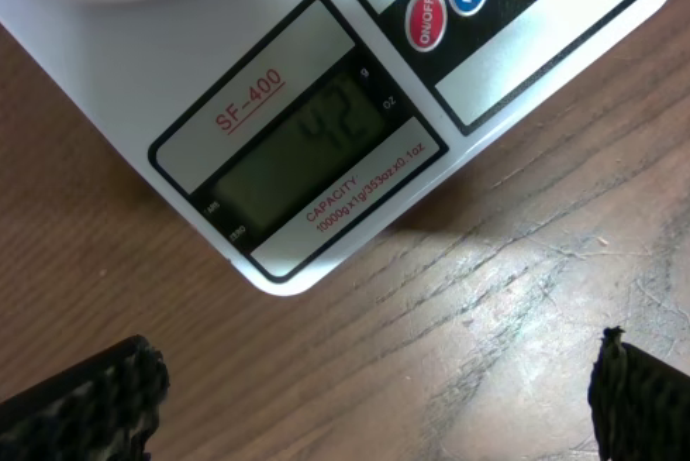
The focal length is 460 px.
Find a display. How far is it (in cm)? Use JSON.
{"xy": [316, 143], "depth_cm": 13.0}
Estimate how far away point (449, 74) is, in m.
0.125
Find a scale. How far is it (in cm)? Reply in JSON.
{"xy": [297, 88], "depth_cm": 12.5}
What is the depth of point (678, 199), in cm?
14.6
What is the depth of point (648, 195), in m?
0.147
